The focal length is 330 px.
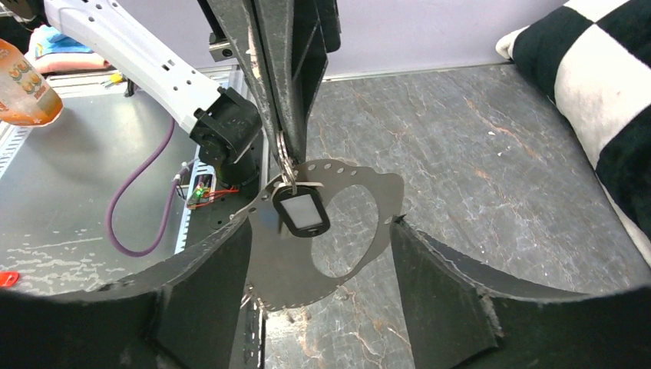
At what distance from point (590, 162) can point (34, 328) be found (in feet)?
2.093

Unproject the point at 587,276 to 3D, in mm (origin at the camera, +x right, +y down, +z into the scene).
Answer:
(332, 114, 413)

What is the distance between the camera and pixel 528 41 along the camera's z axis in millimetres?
581

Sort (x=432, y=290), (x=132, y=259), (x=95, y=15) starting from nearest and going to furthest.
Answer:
(x=432, y=290) → (x=95, y=15) → (x=132, y=259)

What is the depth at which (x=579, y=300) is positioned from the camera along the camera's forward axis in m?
0.042

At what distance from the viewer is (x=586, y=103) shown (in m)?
0.467

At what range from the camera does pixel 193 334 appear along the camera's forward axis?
3.28 inches

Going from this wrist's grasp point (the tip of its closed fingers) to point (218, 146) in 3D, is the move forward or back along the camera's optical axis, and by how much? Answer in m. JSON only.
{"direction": "forward", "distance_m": 0.267}

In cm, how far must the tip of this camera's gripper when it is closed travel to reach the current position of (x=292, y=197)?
1.7

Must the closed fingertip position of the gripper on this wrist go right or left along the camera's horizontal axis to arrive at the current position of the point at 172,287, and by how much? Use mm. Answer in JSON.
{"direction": "left", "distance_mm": 32}

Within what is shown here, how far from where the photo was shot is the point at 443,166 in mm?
529

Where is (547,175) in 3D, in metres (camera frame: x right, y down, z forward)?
(0.344, -0.015, 0.506)

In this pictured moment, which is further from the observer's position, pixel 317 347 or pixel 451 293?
pixel 317 347

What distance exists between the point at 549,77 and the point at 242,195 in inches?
21.03

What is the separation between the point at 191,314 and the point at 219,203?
0.441 metres

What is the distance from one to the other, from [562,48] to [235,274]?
0.600 meters

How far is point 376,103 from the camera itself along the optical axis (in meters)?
0.626

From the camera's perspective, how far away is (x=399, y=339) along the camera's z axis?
0.384 metres

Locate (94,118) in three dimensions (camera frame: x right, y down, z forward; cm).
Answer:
(-44.9, -13.1, 64.5)

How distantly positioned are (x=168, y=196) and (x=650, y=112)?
2.107 feet

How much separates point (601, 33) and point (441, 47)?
315 mm

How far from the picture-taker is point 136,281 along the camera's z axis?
3.03 inches

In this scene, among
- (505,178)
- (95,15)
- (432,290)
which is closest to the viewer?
(432,290)

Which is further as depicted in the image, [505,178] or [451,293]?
[505,178]

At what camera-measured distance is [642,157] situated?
397 mm

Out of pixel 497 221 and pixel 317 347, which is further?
pixel 497 221

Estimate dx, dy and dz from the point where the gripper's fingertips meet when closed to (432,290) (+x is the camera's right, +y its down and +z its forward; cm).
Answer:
(3.2, 1.3, -5.7)
